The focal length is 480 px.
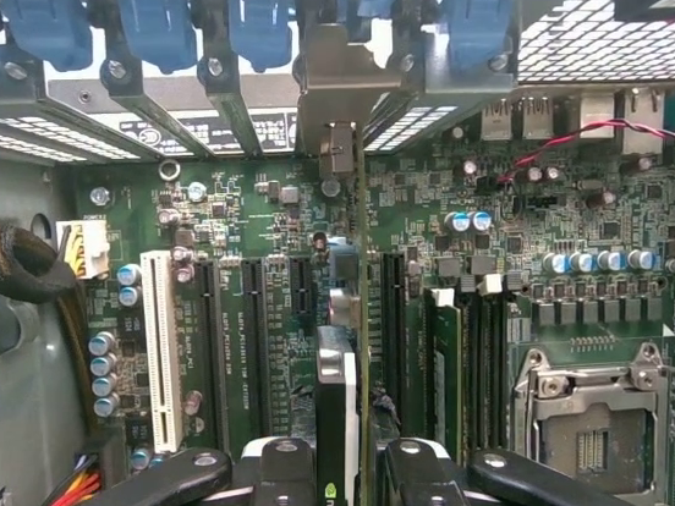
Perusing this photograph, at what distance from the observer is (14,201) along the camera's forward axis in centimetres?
16.7

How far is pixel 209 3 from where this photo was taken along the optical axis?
0.094 metres

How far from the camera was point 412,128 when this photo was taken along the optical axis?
0.152 metres

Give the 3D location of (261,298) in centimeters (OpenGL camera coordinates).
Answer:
(-3.4, -2.0, -21.2)

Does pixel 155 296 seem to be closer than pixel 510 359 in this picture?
Yes

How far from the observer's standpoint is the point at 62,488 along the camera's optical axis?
173mm

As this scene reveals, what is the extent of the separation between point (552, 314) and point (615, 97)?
0.310 feet

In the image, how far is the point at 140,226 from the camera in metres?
0.205

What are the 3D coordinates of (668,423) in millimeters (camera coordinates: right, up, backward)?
(158, -82, -234)

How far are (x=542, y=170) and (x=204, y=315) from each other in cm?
16.0

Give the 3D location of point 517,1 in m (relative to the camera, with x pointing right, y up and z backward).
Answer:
(0.039, 0.054, -0.106)

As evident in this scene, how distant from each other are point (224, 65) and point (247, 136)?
6.1 cm

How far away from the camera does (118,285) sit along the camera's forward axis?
0.668 ft

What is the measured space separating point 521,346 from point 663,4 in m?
0.167

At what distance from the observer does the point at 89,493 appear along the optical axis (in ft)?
0.594

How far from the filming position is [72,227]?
182mm

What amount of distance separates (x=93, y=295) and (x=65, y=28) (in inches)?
5.64

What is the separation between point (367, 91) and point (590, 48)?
0.081 m

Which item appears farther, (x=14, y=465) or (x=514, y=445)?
(x=514, y=445)

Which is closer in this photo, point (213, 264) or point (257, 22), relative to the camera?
point (257, 22)

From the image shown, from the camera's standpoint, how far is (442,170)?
21.6 cm

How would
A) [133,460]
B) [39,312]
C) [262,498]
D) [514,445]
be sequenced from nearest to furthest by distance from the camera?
[262,498] < [39,312] < [133,460] < [514,445]

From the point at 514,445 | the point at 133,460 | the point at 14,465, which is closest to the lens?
the point at 14,465
